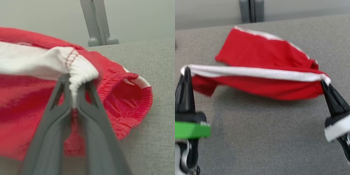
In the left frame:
Along the viewing direction, how far away is pixel 167,172, in cm? No need to be exact.
Answer: 19
Determine the distance from pixel 138,171 to pixel 47,58. I need it in cm. No need to be exact.
Answer: 14
In this picture, how far from the camera is pixel 130,147, in cm? No need to be exact.
Answer: 21
I want to know how far pixel 130,147 is from pixel 167,172. I need it in cm. No need to be exact.
Answer: 4
Guess how far pixel 47,58 is from the lens. I need it in cm. No need to be exact.
Answer: 11
From this vantage point, how far off is pixel 99,131, in cm? No need to be exact.
Answer: 7
